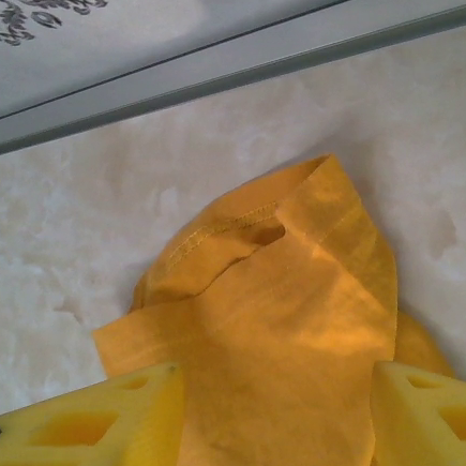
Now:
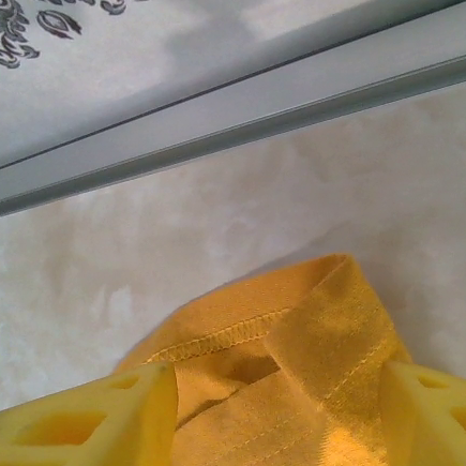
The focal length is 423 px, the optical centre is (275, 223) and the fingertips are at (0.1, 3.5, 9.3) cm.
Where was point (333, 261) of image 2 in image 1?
[325, 159]
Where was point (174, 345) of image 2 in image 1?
[212, 223]
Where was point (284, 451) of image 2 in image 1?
[290, 284]
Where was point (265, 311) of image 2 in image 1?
[277, 197]
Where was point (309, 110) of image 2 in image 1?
[313, 54]
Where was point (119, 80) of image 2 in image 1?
[165, 26]
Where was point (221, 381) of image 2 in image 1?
[247, 244]
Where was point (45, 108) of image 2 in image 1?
[102, 48]
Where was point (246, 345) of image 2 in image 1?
[264, 222]
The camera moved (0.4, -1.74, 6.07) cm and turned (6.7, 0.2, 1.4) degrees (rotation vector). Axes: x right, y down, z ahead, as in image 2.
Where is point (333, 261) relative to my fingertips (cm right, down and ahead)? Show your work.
Same point in image 1: (325, 159)
Lens distortion: small
With the camera's turn undone = (325, 159) rotated by (-6.7, -0.2, -1.4) degrees = (322, 208)
Shift in y = 208 - 261 = -53 px
Pixels from centre = 208 - 223 = -15 px
Depth = (focal length × move down - pixels from centre × move ahead) / shift = (423 × (-1.74) - (-15) × 6.07) / (-53) = (-736.02 - (-91.05)) / (-53) = -644.97 / (-53) = 12.2 cm
Right of the camera = (x - centre x) × depth / focal length = (333 - 275) × 12.2 / 423 = 1.7 cm
Down from the camera = (y - centre y) × depth / focal length = (261 - 223) × 12.2 / 423 = 1.1 cm
Offset = (right, down, depth) - fingertips = (1.7, 1.1, 12.2) - (0.1, 3.5, 9.3) = (1.6, -2.4, 2.9) cm
Between the fingers? no
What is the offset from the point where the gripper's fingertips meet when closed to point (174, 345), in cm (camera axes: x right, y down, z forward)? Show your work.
Same point in image 1: (212, 223)
Lens distortion: small
With the camera's turn undone = (212, 223) rotated by (-6.7, -0.2, -1.4) degrees = (211, 274)
Shift in y = 274 - 345 = -71 px
Pixels from centre = 274 - 223 = 51 px
Depth = (focal length × move down - pixels from centre × move ahead) / shift = (423 × (-1.74) - 51 × 6.07) / (-71) = (-736.02 - 309.57) / (-71) = -1045.59 / (-71) = 14.7 cm
Right of the camera = (x - centre x) × depth / focal length = (174 - 275) × 14.7 / 423 = -3.5 cm
Down from the camera = (y - centre y) × depth / focal length = (345 - 223) × 14.7 / 423 = 4.2 cm
Offset = (right, down, depth) - fingertips = (-3.5, 4.2, 14.7) - (0.1, 3.5, 9.3) = (-3.6, 0.7, 5.4) cm
Between the fingers? no
